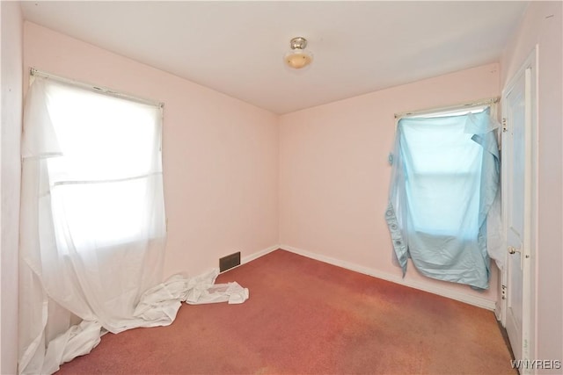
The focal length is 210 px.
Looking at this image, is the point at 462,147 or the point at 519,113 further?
the point at 462,147

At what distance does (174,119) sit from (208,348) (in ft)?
7.03

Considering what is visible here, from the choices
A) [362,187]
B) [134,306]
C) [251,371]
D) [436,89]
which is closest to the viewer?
[251,371]

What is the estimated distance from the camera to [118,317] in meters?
1.77

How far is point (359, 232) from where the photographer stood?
2.85 m

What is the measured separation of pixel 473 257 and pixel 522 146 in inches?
47.8

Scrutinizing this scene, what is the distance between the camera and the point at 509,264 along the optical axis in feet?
5.36

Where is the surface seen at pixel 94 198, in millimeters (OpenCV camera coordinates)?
(-1512, 85, 1698)

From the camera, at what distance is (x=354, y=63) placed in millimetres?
1993

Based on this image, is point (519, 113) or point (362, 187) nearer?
point (519, 113)

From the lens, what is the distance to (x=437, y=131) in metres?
2.20

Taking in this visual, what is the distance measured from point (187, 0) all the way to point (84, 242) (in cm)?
188

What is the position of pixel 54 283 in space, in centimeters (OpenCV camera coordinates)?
(-161, 68, 149)

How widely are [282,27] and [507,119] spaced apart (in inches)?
75.8

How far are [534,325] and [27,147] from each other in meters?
3.20

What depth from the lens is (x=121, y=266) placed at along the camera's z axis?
1855 mm

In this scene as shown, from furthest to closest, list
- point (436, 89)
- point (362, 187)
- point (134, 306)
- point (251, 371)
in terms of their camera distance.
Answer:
point (362, 187) > point (436, 89) > point (134, 306) > point (251, 371)

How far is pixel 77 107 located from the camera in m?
1.63

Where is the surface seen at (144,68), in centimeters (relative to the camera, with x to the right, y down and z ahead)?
(-132, -115, 203)

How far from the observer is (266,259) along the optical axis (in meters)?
3.25

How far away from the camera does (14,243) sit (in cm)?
114

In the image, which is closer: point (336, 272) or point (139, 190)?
point (139, 190)

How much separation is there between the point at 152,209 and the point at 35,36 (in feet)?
4.86
